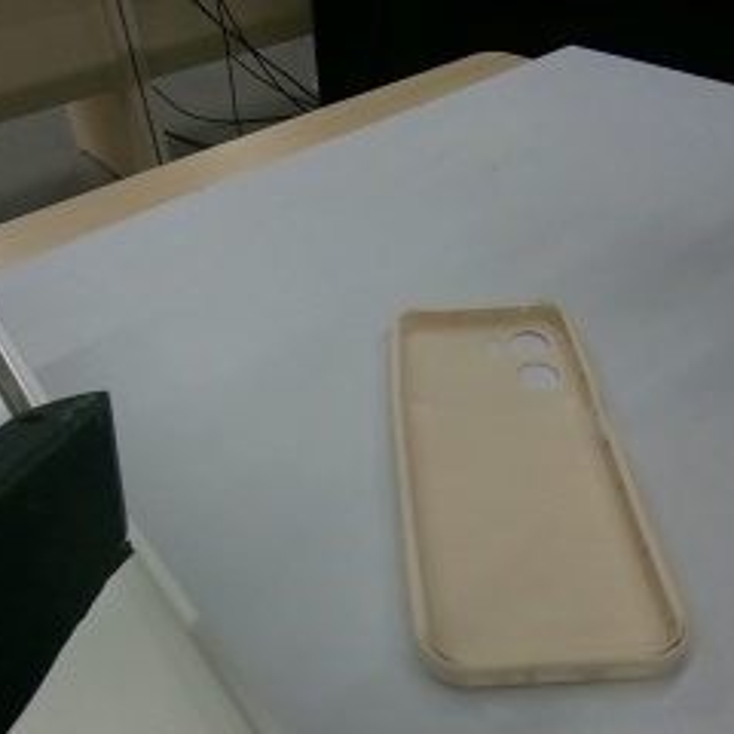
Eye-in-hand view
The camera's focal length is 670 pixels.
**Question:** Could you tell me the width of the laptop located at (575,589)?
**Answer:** I can't see the laptop here.

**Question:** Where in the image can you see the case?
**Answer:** (530,487)

